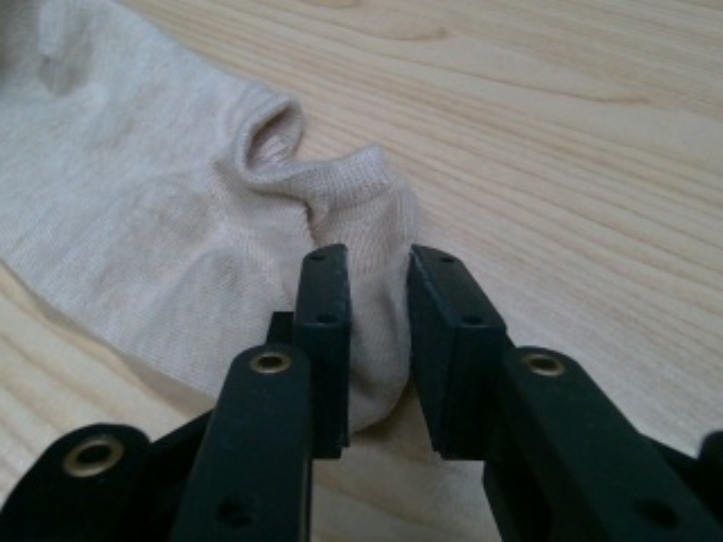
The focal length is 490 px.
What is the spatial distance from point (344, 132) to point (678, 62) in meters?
0.108

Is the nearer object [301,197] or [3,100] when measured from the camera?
[301,197]

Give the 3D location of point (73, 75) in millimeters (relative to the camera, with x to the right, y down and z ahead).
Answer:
(-84, -57, 138)

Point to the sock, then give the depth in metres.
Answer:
[138, 226], 0.105 metres

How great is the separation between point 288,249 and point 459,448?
5.2cm

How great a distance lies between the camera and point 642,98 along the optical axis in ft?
0.493

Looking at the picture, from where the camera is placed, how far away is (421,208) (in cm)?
12.5

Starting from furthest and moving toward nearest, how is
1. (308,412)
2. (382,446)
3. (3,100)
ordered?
(3,100) > (382,446) > (308,412)

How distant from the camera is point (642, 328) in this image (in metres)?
0.115

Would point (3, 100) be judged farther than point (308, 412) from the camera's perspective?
Yes

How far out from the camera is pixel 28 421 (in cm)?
10.3

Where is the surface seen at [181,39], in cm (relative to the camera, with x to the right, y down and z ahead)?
(-6.1, -7.8, 16.2)

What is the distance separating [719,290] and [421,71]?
101 mm

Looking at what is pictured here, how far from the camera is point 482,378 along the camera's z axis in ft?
0.242

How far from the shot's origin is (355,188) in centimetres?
11.0

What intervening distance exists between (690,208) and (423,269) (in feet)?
0.286

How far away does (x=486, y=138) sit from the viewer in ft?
0.465

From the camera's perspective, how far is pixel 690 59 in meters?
0.158
